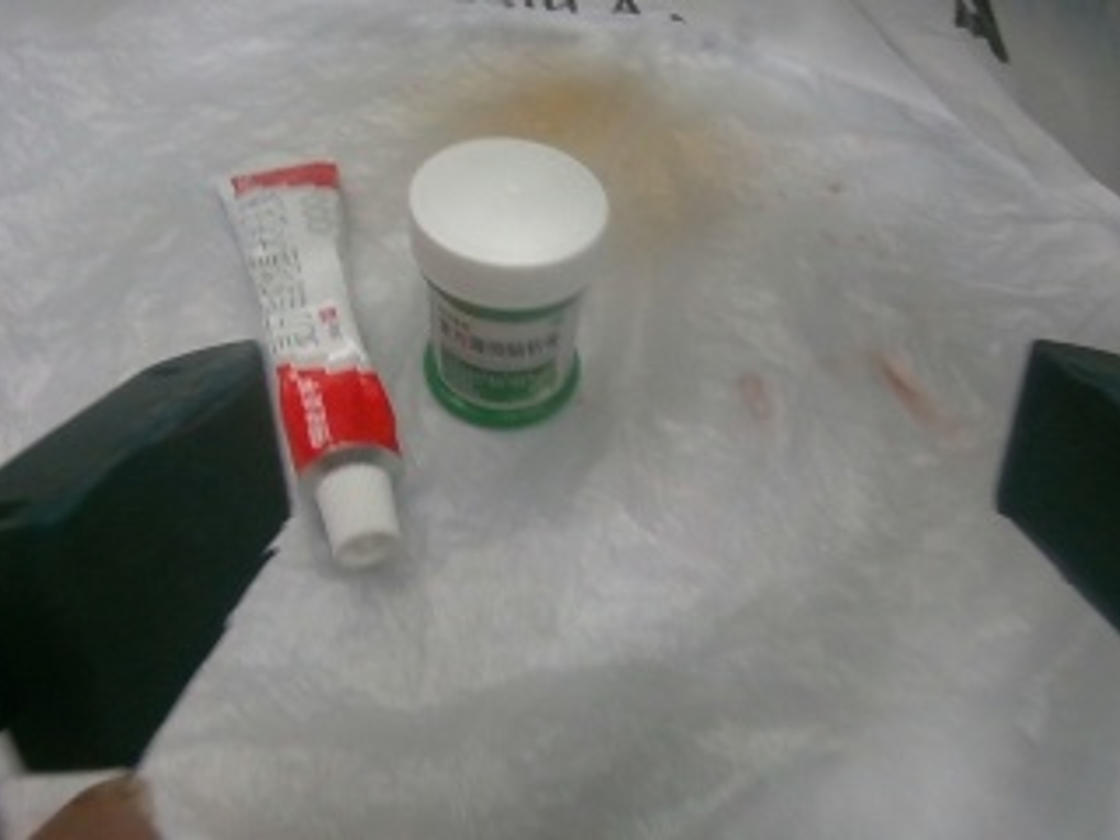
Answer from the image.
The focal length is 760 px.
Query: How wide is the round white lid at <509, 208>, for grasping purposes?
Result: 0.039 meters
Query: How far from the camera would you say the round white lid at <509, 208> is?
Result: 0.154 meters
